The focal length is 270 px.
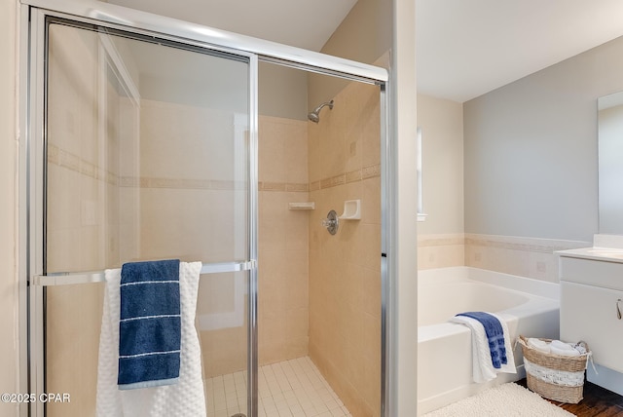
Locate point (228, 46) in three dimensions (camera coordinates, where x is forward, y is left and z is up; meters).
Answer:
(1.02, 0.32, 0.62)

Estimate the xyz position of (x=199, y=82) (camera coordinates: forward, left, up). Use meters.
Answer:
(1.14, 0.48, 0.53)

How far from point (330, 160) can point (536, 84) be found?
81.9 inches

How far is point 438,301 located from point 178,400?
8.15ft

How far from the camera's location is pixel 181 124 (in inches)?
45.4

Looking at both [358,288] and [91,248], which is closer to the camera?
[91,248]

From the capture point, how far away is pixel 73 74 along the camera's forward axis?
100cm

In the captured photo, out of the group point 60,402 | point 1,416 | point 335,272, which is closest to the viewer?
point 1,416

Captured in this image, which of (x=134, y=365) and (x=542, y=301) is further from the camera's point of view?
(x=542, y=301)

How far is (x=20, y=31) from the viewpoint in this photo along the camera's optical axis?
0.81 m

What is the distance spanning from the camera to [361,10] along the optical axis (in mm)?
1537

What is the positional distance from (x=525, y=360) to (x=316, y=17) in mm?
2697

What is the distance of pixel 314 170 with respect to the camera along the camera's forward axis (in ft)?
7.16

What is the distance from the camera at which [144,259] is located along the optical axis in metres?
1.13

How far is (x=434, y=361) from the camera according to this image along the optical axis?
1626mm

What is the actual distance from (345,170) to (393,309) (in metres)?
0.87

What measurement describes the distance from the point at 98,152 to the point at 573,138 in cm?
321

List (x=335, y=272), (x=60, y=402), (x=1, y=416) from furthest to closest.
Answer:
(x=335, y=272), (x=60, y=402), (x=1, y=416)

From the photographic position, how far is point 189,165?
1.15 m

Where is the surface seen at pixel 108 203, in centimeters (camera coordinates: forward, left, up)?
(116, 88, 2)

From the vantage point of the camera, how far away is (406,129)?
1.26 meters

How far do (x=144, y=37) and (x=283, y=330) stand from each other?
2115mm

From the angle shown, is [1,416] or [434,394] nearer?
[1,416]
